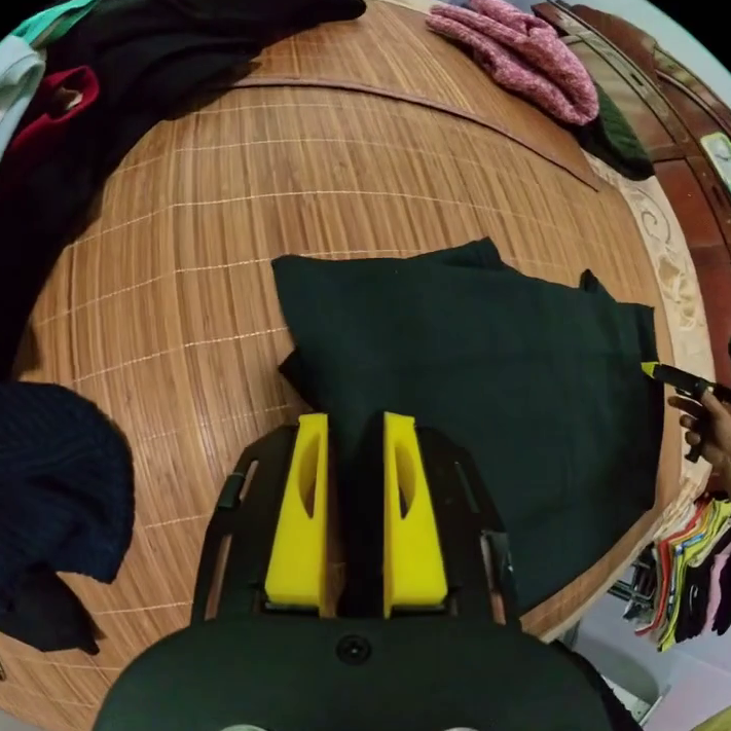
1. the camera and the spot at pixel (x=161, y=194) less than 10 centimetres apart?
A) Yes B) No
B) No
